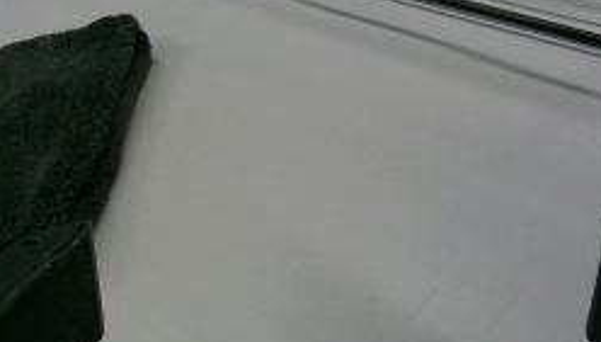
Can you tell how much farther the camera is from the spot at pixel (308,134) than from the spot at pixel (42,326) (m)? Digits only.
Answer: 0.140
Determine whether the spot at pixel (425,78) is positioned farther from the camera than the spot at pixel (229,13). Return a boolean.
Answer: false
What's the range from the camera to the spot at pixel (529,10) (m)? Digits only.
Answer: 0.233
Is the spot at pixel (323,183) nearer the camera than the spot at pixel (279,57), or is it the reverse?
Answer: spot at pixel (323,183)
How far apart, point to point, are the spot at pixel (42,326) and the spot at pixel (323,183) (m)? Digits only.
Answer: 0.129
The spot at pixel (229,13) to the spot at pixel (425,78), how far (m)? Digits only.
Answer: 0.122
